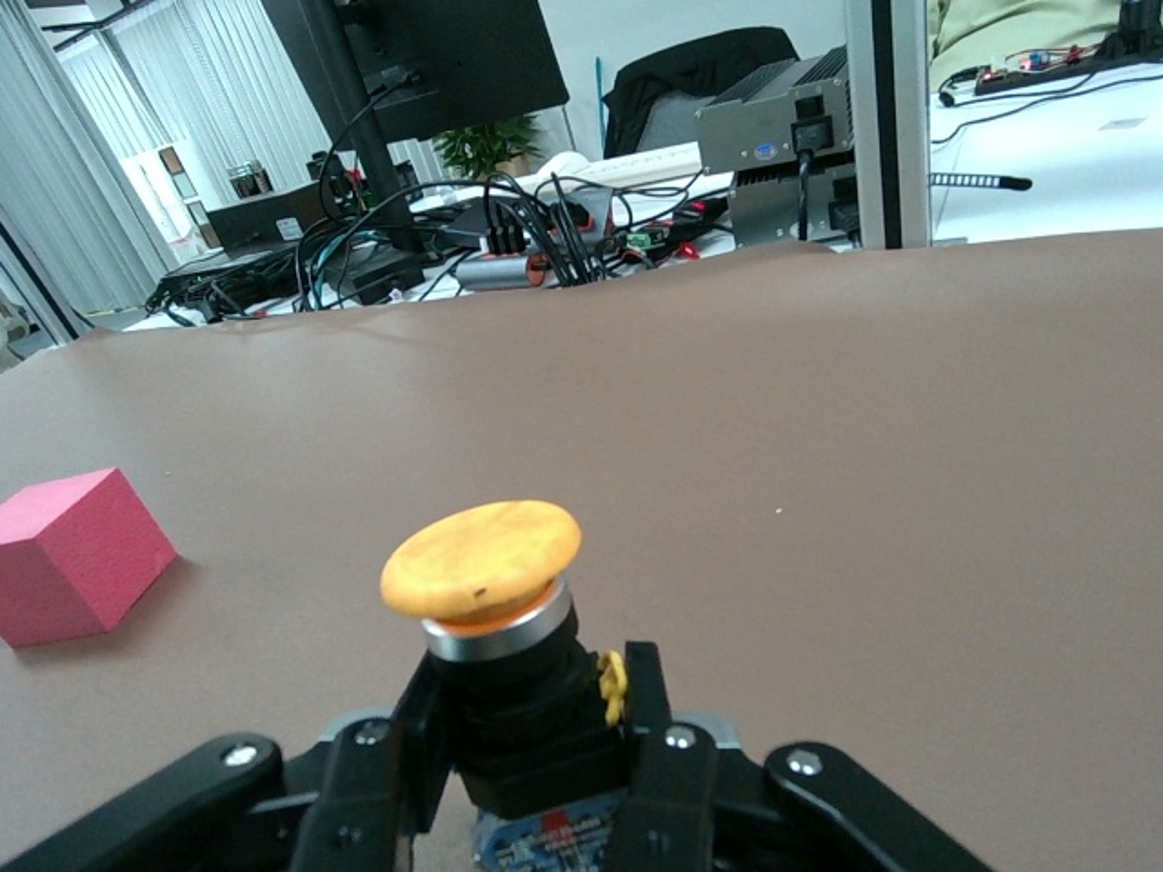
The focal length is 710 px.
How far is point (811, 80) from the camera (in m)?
0.550
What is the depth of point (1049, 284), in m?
0.381
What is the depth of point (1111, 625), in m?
0.200
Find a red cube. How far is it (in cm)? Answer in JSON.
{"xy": [82, 544], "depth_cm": 32.9}
